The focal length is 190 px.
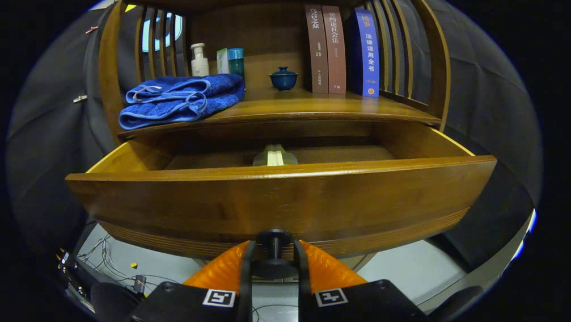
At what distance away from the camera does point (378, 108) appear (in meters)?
0.243

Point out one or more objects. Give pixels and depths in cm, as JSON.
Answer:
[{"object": "folded blue towel", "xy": [181, 100], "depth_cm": 20.6}, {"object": "white pump bottle", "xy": [199, 61], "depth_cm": 35.6}, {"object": "wooden drawer", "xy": [283, 202], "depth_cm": 12.2}, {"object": "blue lidded bowl", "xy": [283, 78], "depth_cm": 38.4}]

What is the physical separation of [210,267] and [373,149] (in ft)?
1.208

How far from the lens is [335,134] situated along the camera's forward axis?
15.68 inches

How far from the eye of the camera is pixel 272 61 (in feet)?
1.523

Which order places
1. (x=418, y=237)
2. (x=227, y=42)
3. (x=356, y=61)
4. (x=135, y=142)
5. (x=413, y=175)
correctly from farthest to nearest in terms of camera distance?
1. (x=227, y=42)
2. (x=356, y=61)
3. (x=135, y=142)
4. (x=418, y=237)
5. (x=413, y=175)

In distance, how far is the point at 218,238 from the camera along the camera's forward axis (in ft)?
0.461

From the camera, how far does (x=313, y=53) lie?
0.324 m

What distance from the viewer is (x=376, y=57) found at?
302 millimetres

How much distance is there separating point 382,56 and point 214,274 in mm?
520

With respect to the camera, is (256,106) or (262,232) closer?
(262,232)

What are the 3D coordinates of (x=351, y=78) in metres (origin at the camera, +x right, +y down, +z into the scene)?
(0.165, -0.233, 0.395)

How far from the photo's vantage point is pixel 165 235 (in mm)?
142

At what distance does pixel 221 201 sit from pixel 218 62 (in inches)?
16.94

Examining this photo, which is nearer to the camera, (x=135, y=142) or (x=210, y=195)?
(x=210, y=195)

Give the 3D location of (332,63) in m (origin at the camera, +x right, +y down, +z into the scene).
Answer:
(0.102, -0.239, 0.335)

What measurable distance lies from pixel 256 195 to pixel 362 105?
9.12 inches

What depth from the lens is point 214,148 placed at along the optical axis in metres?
0.374
